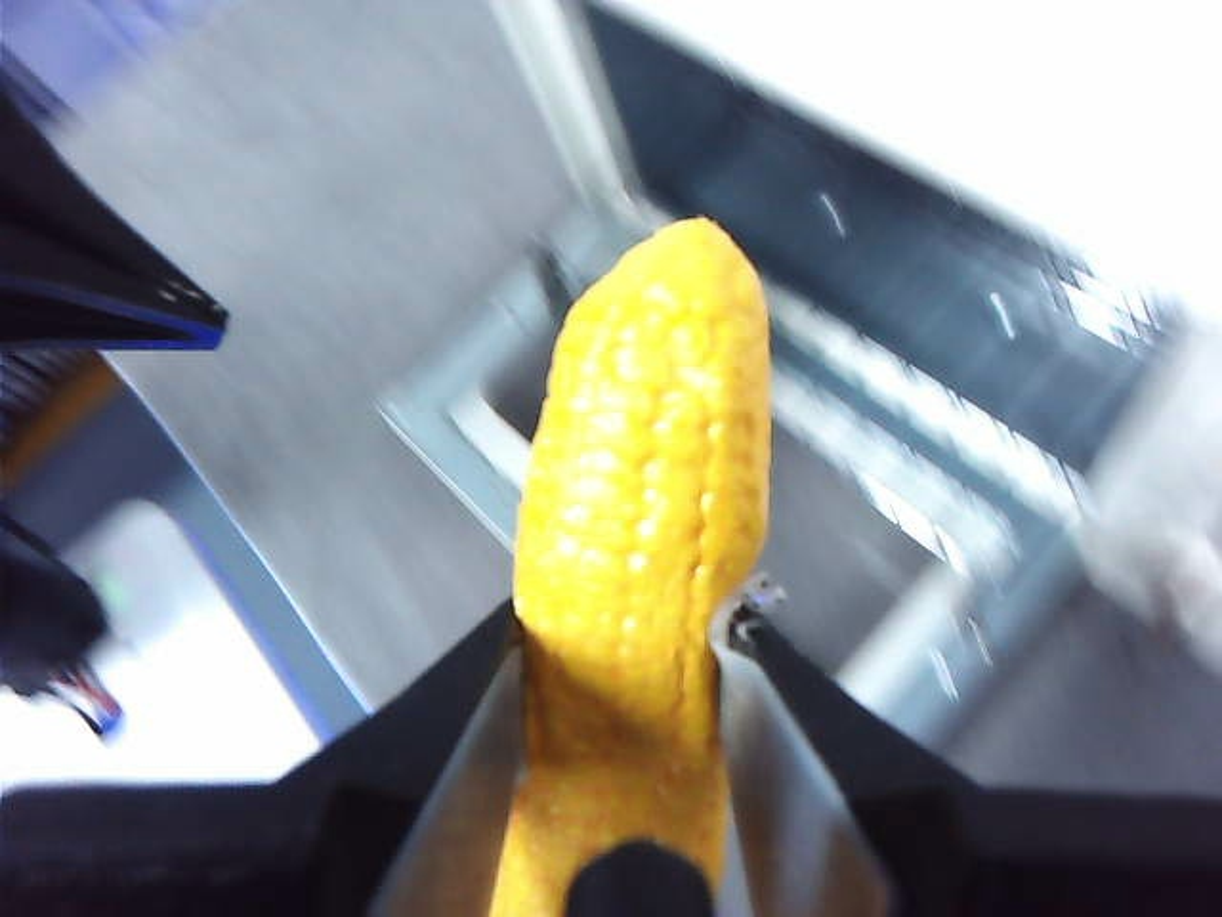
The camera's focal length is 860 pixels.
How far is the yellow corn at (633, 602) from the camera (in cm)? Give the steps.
Actual size ≈ 8.6 cm
Edge pixels: (604, 852), (678, 222)
Size in the image = √((678 − 604)² + (852 − 222)²) = 634 px
Distance = focal length × actual size / size in the image = 860 × 8.6 / 634 = 11.7 cm
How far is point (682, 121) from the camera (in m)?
0.441
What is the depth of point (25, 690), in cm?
45.1
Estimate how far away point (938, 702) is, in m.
0.368
